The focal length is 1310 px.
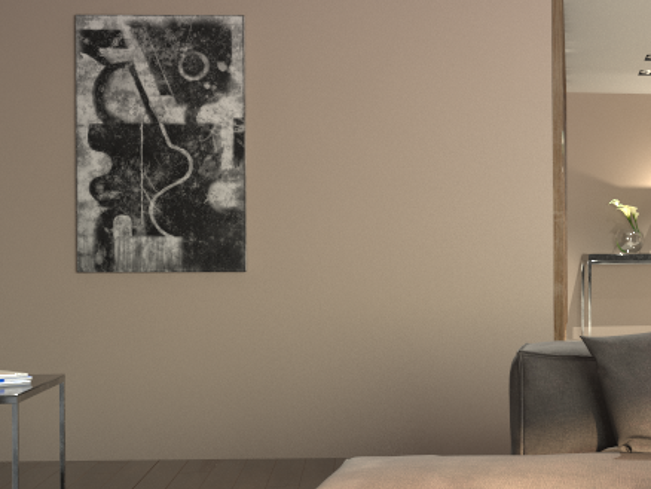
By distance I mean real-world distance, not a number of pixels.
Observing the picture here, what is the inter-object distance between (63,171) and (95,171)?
16cm

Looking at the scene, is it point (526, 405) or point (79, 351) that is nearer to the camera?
point (526, 405)

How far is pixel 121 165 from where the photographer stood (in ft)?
20.7

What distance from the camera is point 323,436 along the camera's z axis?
6.16 m

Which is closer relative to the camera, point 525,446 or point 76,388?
point 525,446

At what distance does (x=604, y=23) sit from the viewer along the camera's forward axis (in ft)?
29.1

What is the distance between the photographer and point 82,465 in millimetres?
6216

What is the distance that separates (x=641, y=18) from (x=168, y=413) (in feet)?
14.1

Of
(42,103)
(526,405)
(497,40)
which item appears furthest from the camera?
(42,103)

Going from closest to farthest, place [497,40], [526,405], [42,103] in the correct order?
[526,405]
[497,40]
[42,103]

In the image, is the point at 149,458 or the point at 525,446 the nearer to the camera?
the point at 525,446

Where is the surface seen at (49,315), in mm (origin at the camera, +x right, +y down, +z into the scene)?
(-1211, 325, 6394)

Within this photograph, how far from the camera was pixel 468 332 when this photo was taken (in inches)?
238

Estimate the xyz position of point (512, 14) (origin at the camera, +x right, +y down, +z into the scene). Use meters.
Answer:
(0.84, -1.06, 5.99)

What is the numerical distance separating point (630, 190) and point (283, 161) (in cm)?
755

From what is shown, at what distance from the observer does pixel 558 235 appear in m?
6.23

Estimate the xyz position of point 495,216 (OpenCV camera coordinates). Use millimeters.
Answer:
(768, -130, 6009)

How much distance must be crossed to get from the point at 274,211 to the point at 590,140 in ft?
24.5

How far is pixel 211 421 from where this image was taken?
6.26 metres

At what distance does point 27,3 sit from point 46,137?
0.61 meters

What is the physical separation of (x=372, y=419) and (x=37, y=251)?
1.69 meters

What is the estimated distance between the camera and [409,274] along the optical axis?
20.0 ft

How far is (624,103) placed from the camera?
1302cm
